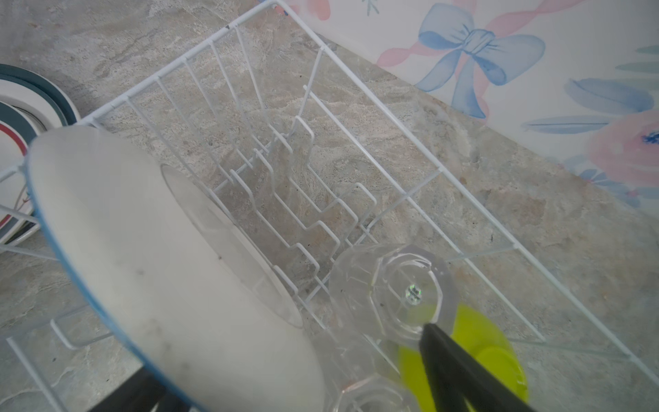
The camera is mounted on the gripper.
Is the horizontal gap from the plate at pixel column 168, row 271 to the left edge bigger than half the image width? No
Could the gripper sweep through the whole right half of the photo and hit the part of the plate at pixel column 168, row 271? No
